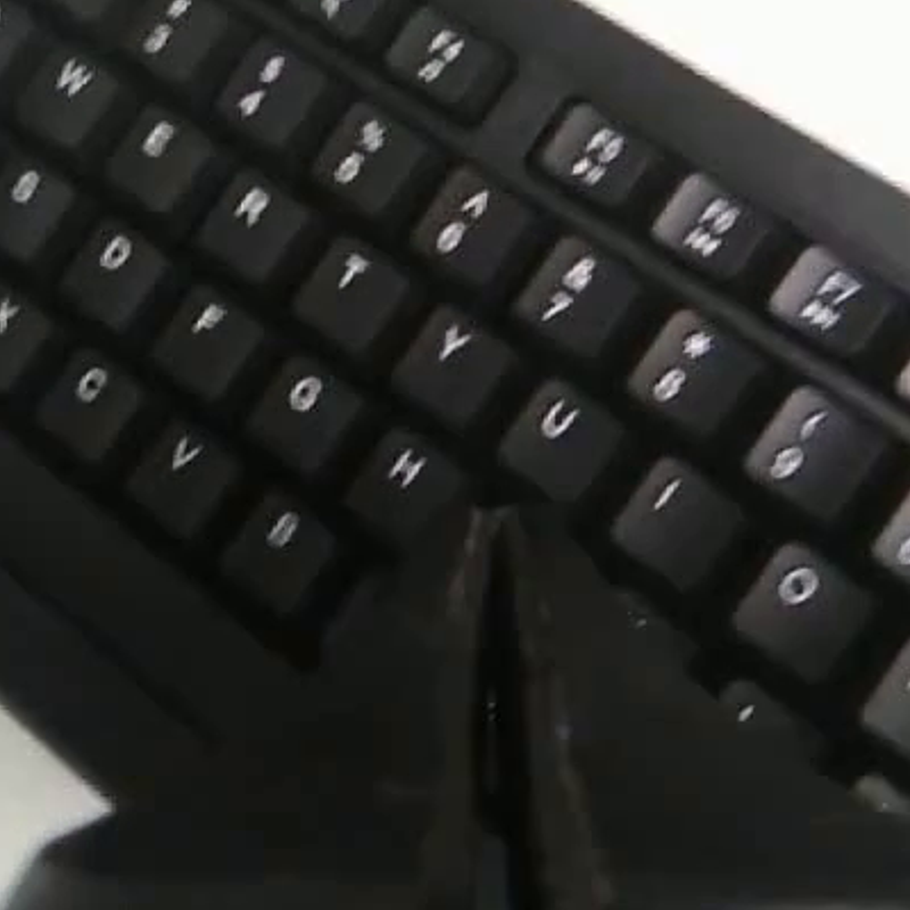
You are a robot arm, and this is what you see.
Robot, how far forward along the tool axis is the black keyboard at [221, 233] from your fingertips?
0.066m
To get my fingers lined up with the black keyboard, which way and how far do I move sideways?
left 0.040m
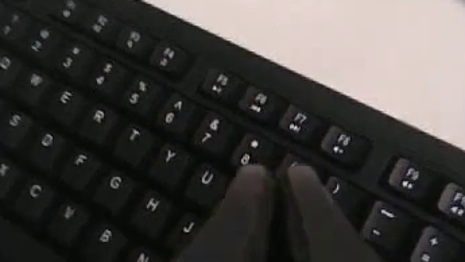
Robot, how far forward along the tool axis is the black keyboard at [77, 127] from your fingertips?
0.154m
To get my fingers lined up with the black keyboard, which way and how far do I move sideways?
left 0.080m
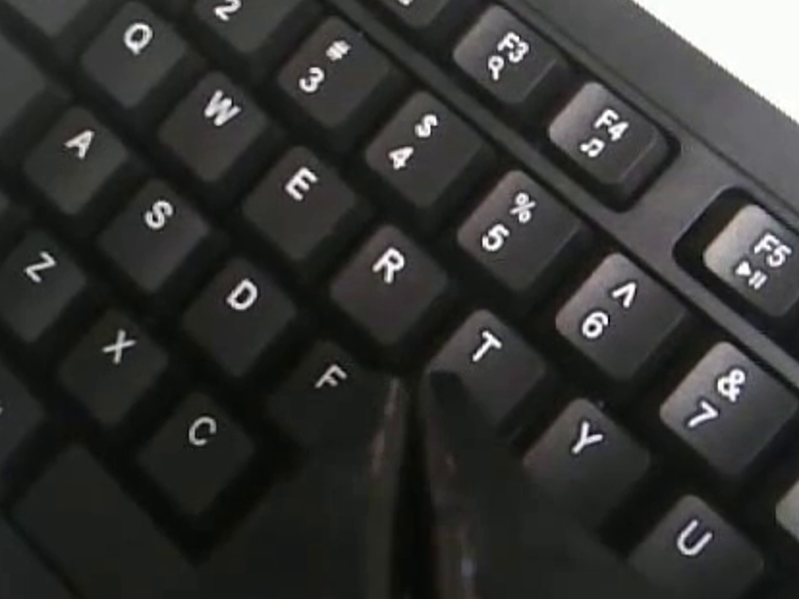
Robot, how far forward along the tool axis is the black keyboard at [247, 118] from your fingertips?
0.047m
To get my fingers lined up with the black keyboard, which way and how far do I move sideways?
left 0.025m
